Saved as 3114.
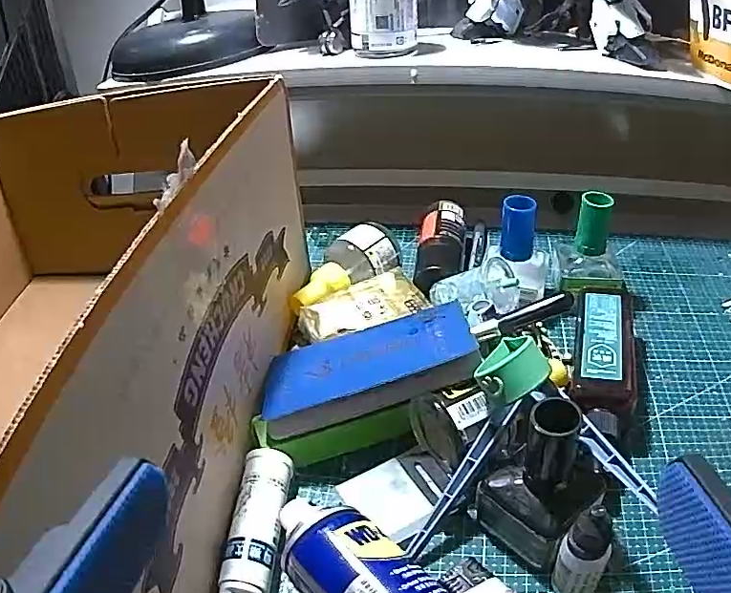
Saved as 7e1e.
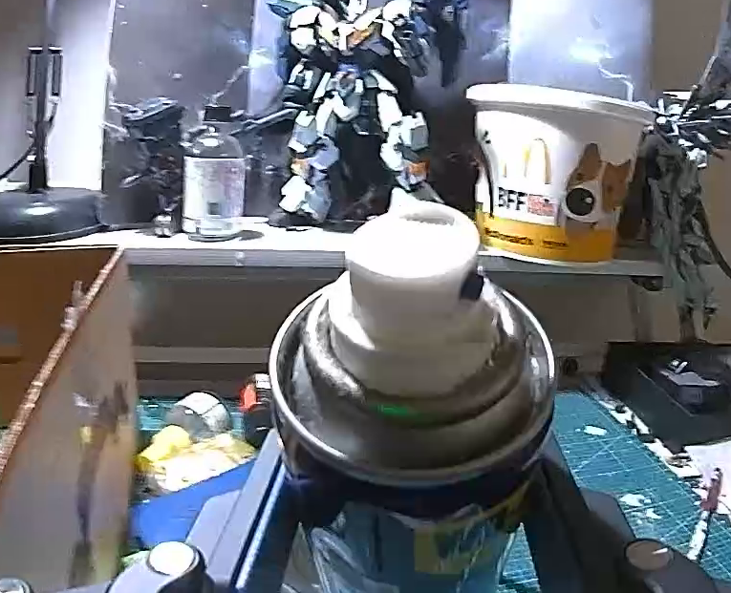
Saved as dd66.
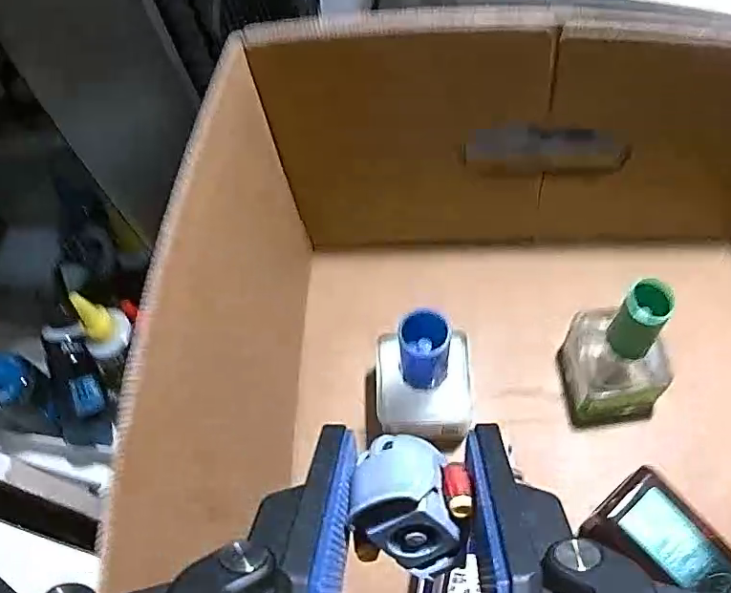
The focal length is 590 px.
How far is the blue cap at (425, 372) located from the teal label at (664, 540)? 0.124 metres
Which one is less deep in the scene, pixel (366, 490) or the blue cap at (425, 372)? pixel (366, 490)
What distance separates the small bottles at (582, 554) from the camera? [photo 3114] 0.205 metres
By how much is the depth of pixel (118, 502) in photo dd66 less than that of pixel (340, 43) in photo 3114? 0.297 metres
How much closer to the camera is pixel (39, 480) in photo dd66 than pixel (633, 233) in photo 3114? 0.145 metres
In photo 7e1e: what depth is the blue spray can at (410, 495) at 0.078 metres
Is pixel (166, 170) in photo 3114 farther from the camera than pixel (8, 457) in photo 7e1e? yes
